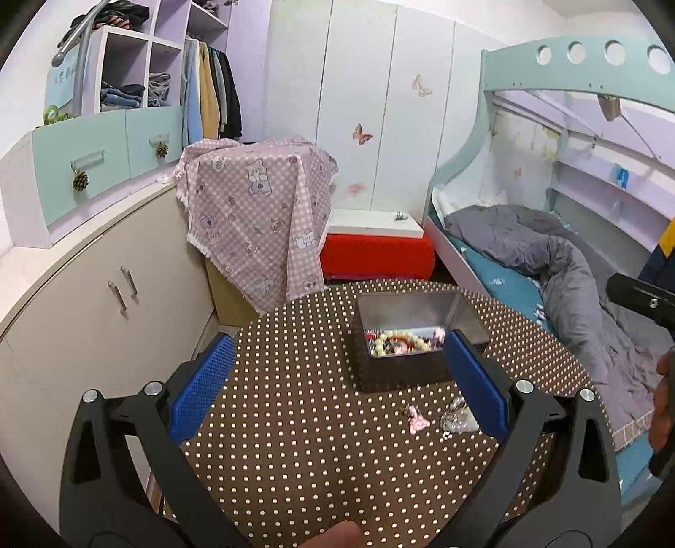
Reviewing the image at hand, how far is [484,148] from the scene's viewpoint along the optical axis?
57.59 inches

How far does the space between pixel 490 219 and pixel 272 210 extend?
3.912ft

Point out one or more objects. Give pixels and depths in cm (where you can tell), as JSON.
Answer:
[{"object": "pink checked cloth", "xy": [256, 210], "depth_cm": 90.1}, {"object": "grey duvet", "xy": [548, 261], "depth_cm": 89.4}, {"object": "metal tin", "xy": [422, 310], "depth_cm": 32.2}, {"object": "cream cabinet", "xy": [96, 296]}, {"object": "red stool", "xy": [375, 253], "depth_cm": 145.4}, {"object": "pale bead bracelet", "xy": [401, 338]}]

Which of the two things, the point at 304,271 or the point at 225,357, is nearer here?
the point at 225,357

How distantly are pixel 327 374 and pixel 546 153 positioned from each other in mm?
2230

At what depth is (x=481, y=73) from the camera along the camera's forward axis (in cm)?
118.1

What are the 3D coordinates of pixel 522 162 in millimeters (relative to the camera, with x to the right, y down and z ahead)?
(1370, -733, 1488)

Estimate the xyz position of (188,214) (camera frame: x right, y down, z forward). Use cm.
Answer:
(-58.0, -18.0, 87.5)

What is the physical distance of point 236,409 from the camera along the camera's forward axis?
21.8 cm

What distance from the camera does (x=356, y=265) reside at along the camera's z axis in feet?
4.884

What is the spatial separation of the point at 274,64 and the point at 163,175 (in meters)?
0.963

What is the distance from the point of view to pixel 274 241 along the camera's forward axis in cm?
94.6

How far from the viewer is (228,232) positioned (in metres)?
0.939

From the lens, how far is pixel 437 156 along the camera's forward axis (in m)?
1.510

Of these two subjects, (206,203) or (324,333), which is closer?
(324,333)

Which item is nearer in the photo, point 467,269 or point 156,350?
point 156,350

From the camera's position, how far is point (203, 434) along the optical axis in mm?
185

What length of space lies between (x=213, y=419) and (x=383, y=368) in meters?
0.178
